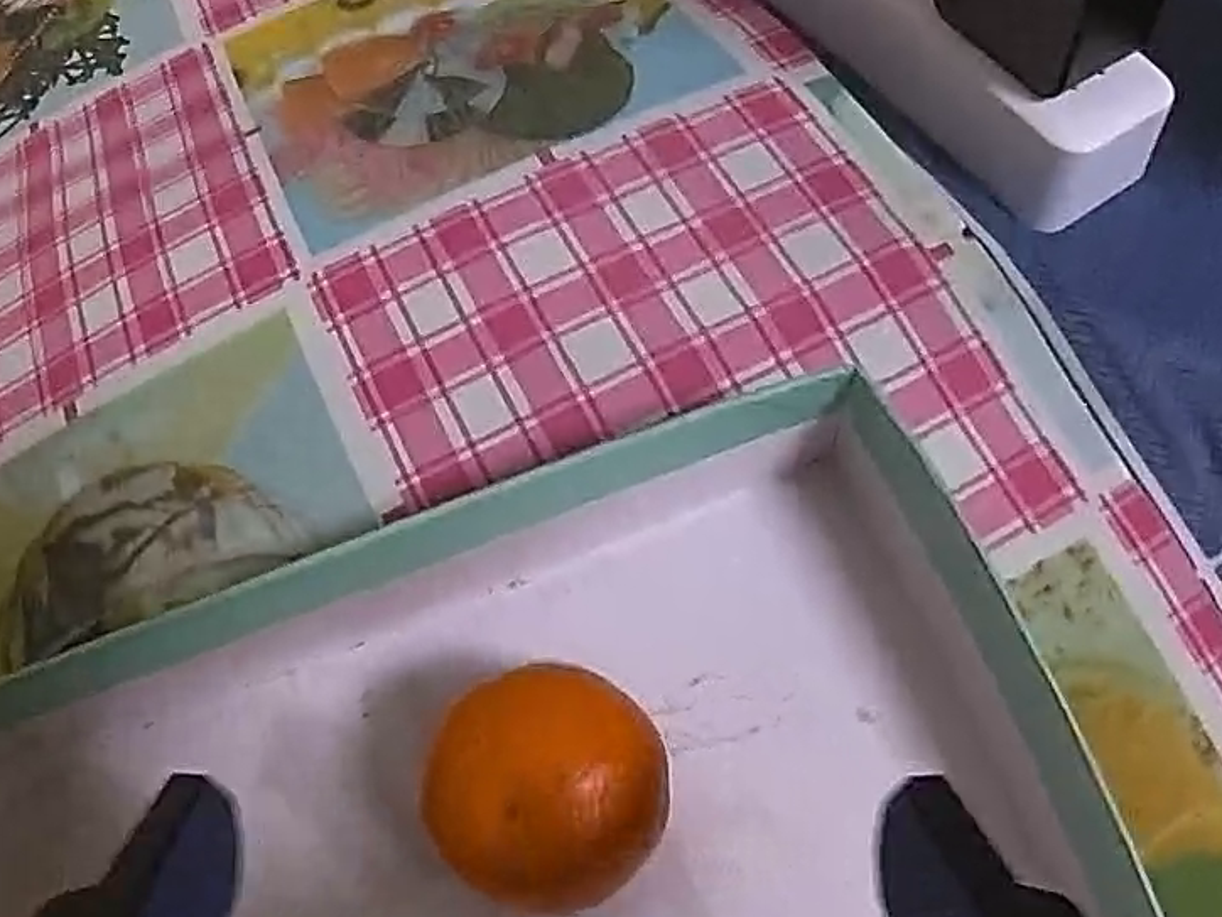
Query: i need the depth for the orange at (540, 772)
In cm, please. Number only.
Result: 15.0
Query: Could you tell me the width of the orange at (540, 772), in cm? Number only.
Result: 3.7
